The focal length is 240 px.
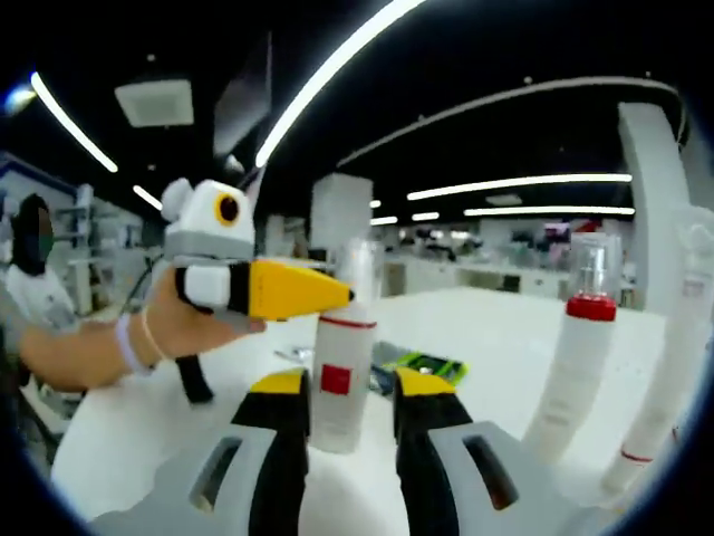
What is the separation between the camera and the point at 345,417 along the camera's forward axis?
0.097m

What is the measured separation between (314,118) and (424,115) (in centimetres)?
160.3

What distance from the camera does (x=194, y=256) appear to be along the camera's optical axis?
14.9cm

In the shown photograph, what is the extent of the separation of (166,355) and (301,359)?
0.191m

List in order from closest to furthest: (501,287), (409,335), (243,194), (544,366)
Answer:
(243,194)
(544,366)
(409,335)
(501,287)

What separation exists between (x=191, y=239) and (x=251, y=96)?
0.719m

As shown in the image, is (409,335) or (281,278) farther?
(409,335)

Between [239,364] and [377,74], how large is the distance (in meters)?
2.890

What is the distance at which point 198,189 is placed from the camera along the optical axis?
0.506 feet

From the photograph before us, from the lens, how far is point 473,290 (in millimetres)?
876

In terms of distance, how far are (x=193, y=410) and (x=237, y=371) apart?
0.095m

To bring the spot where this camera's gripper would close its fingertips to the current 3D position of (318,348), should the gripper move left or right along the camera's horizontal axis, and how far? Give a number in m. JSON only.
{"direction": "left", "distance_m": 0.028}

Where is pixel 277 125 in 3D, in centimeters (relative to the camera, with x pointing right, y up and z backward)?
(-104.3, 193.0, -266.7)

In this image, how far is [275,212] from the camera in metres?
5.006

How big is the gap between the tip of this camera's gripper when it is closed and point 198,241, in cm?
15.1

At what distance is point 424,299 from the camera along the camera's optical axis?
717 mm

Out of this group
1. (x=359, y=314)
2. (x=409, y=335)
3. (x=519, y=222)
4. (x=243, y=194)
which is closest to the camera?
(x=359, y=314)

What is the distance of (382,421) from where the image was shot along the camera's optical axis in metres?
0.181

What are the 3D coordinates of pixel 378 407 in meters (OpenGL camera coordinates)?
(0.024, -0.137, -0.205)

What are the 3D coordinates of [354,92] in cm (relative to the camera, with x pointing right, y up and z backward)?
(-0.3, 219.1, -235.6)

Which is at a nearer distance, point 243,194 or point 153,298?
point 153,298

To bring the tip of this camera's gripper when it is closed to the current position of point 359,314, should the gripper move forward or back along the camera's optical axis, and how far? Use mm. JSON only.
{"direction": "back", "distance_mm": 27}

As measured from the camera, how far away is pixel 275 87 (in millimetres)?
2100

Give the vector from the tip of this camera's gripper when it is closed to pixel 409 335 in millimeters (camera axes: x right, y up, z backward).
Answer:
(90, -66, -283)

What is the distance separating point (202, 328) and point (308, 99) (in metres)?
2.703

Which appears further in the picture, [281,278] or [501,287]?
[501,287]

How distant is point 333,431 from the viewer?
0.320ft
